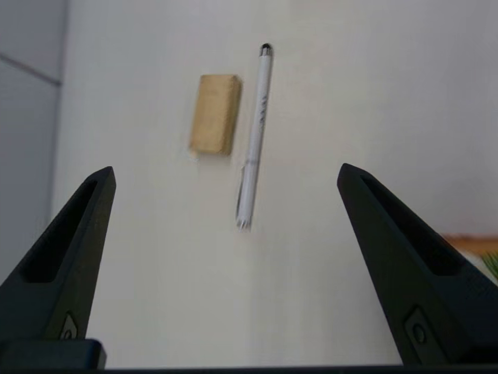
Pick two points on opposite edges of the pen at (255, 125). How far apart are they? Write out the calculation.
Real span ≈ 14.9 cm
Edges: (242, 229), (267, 43)
Span in the image = √((267 − 242)² + (229 − 43)²) = 188 px
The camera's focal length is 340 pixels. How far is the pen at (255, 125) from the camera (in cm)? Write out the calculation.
Depth = focal length × real span / span in the image = 340 × 14.9 / 188 = 26.9 cm
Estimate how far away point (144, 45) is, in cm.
32.2
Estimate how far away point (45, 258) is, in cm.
8.3
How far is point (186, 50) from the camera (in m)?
0.301
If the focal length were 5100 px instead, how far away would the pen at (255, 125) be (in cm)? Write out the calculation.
Depth = focal length × real span / span in the image = 5100 × 14.9 / 188 = 404.2 cm
